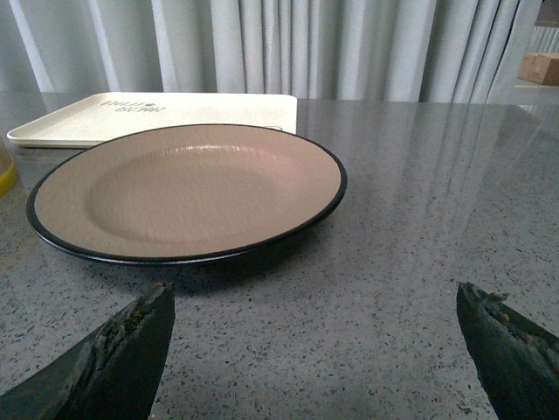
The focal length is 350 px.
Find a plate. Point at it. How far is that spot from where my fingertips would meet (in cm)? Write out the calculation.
Where the fingertips would meet: pixel (306, 292), depth ≈ 10.0 cm
Plate: pixel (188, 189), depth ≈ 30.5 cm
Forward = object depth - fingertip depth = 30.5 - 10.0 = 20.5 cm
Right of the fingertips ≈ -8.8 cm
Down from the fingertips ≈ -4.4 cm
Straight-line distance = √(forward² + right² + down²) = √(20.5² + (-8.8)² + (-4.4)²) = 22.7 cm
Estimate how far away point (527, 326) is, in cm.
7.9
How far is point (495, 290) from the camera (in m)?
0.224
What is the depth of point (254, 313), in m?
0.204
